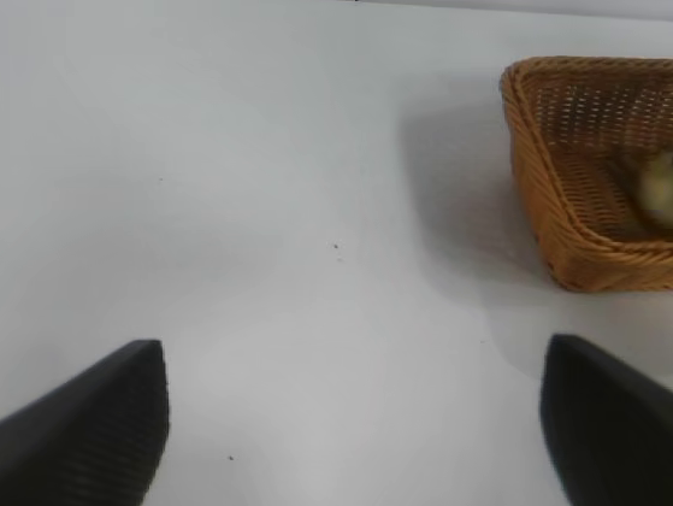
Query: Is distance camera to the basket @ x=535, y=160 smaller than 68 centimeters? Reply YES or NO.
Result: YES
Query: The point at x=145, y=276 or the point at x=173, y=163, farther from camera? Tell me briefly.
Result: The point at x=173, y=163, I'd say.
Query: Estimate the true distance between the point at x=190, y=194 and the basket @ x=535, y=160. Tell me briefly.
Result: Close to 25.1 centimeters.
